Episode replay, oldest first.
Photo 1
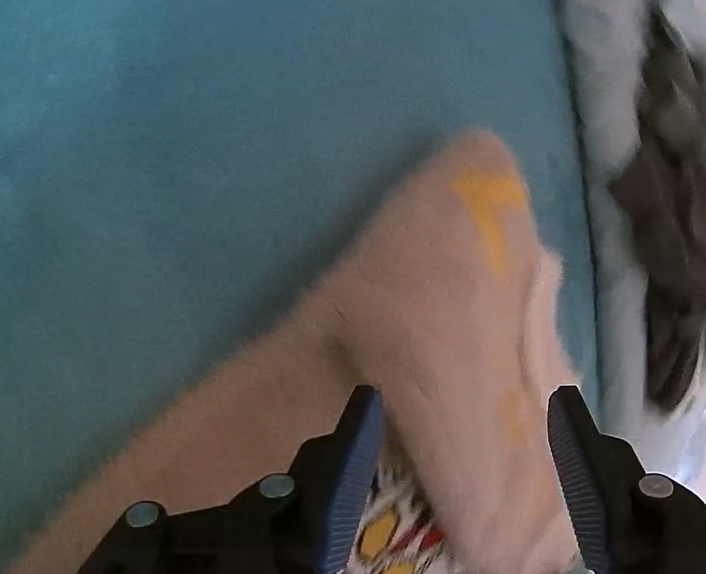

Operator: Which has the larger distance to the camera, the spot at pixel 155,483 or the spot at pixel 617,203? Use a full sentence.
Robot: Of the spot at pixel 155,483 and the spot at pixel 617,203, the one farther from the camera is the spot at pixel 617,203.
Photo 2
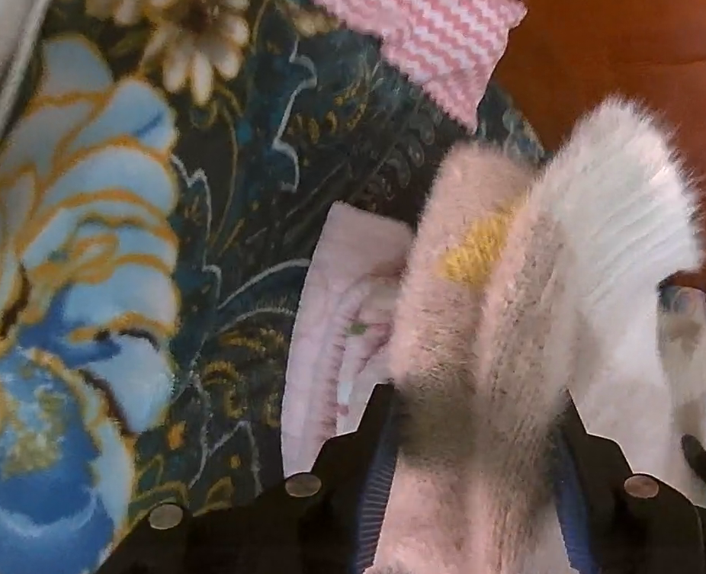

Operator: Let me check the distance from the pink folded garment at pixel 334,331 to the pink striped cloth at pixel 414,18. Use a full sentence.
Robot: distance from the pink folded garment at pixel 334,331 to the pink striped cloth at pixel 414,18 is roughly 0.226 m
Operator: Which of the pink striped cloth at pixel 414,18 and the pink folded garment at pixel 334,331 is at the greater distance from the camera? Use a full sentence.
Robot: As for the pink striped cloth at pixel 414,18 and the pink folded garment at pixel 334,331, the farther away is the pink striped cloth.
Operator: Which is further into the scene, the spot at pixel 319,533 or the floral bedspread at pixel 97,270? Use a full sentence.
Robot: Comparing the spot at pixel 319,533 with the floral bedspread at pixel 97,270, the object at greater depth is the floral bedspread at pixel 97,270.
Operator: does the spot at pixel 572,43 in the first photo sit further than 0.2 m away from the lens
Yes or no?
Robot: Yes.
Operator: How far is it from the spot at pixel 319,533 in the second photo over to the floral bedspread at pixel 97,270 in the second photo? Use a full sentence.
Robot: Measured in 3D, the distance from the spot at pixel 319,533 in the second photo to the floral bedspread at pixel 97,270 in the second photo is 0.137 m.
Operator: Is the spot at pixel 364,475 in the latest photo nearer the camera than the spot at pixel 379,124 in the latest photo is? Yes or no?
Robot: Yes.
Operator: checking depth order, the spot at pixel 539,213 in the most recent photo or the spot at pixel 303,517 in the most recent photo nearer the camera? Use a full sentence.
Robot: Of the spot at pixel 539,213 in the most recent photo and the spot at pixel 303,517 in the most recent photo, the camera is closer to the spot at pixel 303,517 in the most recent photo.
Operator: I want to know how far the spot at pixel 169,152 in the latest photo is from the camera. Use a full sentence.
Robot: Along the camera's viewing axis, the spot at pixel 169,152 in the latest photo is 0.186 m out.
